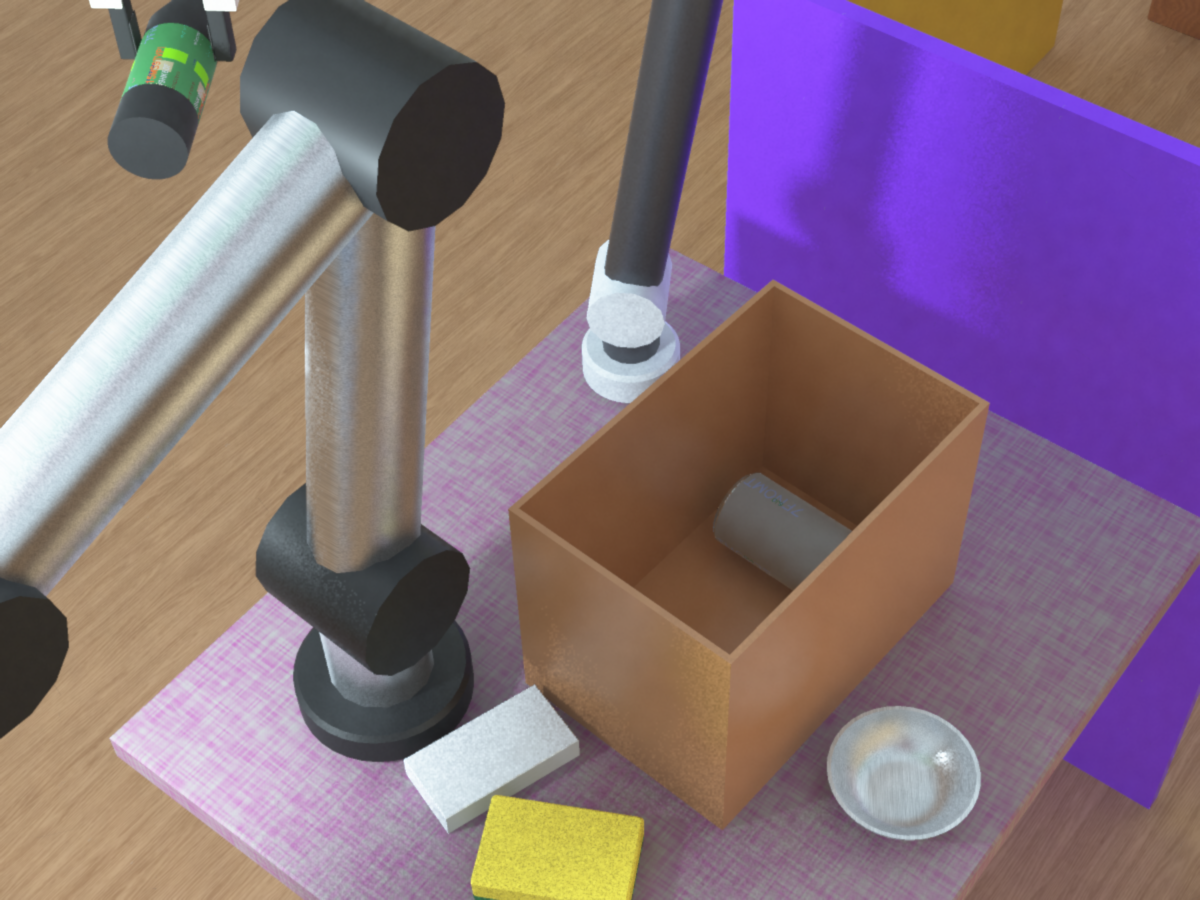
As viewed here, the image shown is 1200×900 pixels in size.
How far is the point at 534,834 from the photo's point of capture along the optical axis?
1333 millimetres

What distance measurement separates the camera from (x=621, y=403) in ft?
5.38

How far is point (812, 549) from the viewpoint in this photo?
56.99 inches

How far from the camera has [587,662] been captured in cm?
134.7

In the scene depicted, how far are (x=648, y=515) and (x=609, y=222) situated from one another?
1.38 meters

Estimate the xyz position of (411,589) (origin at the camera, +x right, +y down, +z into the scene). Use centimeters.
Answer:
(-13.2, 9.8, 128.3)

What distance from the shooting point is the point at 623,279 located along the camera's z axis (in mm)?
1547

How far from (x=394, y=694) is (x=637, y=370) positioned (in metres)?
0.39

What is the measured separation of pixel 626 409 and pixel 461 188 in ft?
0.98

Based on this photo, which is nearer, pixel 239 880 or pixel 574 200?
pixel 239 880

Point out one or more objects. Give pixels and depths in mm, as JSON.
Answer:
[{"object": "bowl", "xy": [903, 773], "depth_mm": 1384}, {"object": "sponge", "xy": [556, 853], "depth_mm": 1323}]

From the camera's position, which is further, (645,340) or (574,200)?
(574,200)

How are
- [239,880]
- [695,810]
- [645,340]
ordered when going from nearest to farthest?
1. [695,810]
2. [645,340]
3. [239,880]

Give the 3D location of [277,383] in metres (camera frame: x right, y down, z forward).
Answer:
(-0.453, -0.093, 2.574)

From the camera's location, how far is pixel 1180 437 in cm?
170.1

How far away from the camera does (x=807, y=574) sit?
1448mm

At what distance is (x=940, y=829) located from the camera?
1.33 meters

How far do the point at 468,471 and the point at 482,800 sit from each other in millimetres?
336
